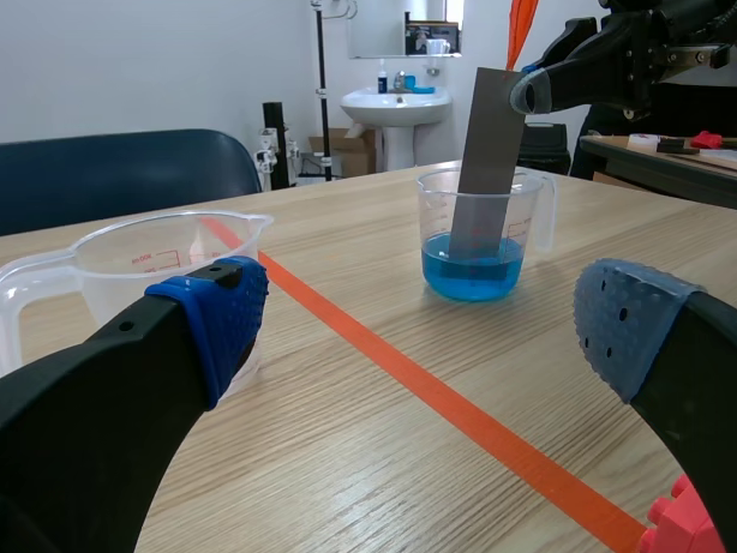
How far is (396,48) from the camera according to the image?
258.6 cm

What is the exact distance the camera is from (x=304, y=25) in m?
2.395

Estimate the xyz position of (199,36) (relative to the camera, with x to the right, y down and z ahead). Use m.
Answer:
(-0.750, -1.069, 2.116)

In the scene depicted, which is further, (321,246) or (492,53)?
(492,53)

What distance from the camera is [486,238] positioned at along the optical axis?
33.7cm

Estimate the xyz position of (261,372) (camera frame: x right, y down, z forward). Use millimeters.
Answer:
(-64, 57, 281)

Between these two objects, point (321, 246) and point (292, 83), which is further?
point (292, 83)

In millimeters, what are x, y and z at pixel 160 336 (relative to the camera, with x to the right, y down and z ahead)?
(-37, 11, 83)

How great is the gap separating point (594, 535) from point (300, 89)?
2.589 m

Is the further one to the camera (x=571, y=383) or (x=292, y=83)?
(x=292, y=83)

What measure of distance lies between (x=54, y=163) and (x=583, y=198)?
73.8cm

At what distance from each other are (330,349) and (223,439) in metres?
0.093

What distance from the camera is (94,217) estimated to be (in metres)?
0.703

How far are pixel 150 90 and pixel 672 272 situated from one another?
2.218m

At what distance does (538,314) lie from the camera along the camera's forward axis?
1.130 ft

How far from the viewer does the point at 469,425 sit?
237mm

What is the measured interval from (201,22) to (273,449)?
92.02 inches

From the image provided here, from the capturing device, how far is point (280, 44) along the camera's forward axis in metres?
2.343

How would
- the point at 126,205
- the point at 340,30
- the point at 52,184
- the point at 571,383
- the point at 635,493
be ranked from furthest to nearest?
the point at 340,30
the point at 126,205
the point at 52,184
the point at 571,383
the point at 635,493

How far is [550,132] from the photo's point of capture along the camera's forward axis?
2409 mm

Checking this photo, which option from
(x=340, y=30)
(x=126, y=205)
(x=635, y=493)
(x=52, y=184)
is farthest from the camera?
(x=340, y=30)

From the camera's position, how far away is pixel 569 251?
0.459 metres

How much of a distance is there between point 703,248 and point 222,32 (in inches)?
88.73
